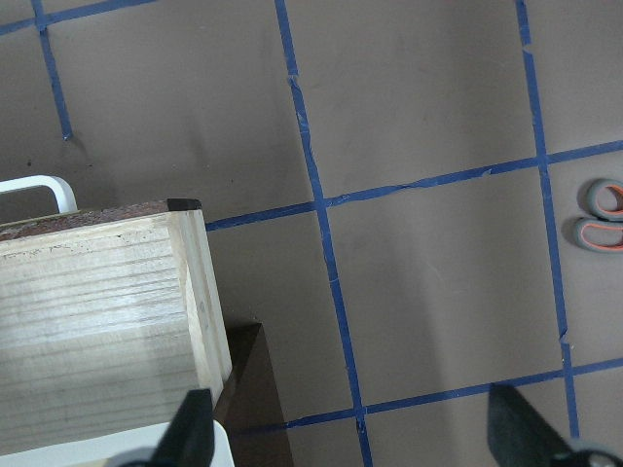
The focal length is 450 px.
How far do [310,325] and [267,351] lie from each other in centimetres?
5.4

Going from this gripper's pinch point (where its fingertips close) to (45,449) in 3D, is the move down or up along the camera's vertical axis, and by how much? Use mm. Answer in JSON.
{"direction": "down", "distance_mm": 85}

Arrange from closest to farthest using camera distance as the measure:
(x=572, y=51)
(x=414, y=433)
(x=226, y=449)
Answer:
1. (x=226, y=449)
2. (x=572, y=51)
3. (x=414, y=433)

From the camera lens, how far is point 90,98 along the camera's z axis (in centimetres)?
46.8

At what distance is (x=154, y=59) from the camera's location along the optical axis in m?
0.46

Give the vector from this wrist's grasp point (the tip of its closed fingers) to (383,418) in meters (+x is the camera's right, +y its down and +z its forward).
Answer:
(0.067, 0.153, 0.354)

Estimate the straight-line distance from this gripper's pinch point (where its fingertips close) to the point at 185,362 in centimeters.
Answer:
25.1

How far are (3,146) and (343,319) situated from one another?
0.41 meters

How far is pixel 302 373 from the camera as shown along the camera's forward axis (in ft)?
1.67

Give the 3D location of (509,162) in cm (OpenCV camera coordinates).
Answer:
(20.6, -7.4, 47.5)

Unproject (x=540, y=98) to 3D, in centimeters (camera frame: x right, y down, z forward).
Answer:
(23.4, -13.9, 46.6)

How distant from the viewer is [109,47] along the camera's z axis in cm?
46.1

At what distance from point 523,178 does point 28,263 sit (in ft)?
1.56

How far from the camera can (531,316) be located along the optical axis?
1.631ft

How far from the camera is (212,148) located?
18.68 inches

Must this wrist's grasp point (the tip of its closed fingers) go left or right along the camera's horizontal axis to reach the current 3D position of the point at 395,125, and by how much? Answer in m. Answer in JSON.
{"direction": "right", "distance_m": 0.074}

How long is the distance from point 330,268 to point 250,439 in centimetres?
19.4

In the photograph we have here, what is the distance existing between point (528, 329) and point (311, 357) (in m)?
0.24

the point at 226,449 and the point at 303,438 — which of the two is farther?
the point at 303,438

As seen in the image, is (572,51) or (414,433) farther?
(414,433)

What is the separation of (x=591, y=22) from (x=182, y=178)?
0.45 metres

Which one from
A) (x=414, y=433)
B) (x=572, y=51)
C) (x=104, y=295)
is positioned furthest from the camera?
(x=414, y=433)

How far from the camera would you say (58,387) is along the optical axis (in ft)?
1.25

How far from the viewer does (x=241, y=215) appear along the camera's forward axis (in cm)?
48.4

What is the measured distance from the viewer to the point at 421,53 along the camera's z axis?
0.46 m

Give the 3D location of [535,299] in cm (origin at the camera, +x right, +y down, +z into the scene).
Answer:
(24.3, 7.2, 49.4)
